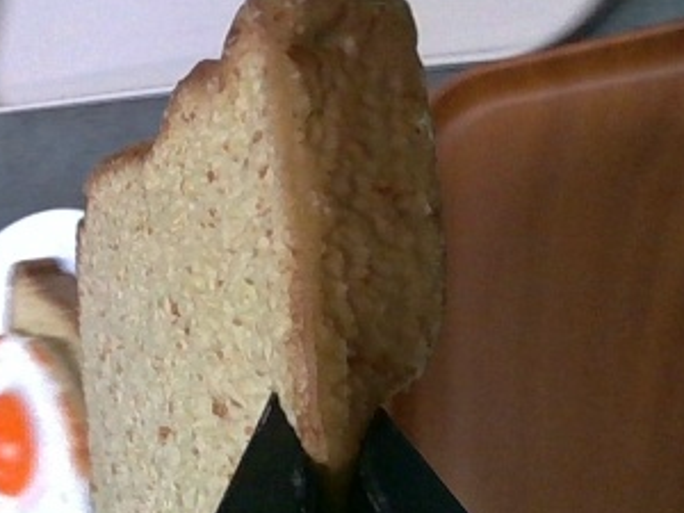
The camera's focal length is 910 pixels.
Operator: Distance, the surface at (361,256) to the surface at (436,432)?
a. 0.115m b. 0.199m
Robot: b
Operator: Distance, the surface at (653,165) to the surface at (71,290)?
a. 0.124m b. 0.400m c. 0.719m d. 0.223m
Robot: d
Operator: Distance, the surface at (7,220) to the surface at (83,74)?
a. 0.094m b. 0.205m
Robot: a
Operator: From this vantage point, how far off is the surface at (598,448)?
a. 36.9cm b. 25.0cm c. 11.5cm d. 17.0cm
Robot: b
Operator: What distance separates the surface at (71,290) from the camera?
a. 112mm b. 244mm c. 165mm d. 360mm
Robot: d
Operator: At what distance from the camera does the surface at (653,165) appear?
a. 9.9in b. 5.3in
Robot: a
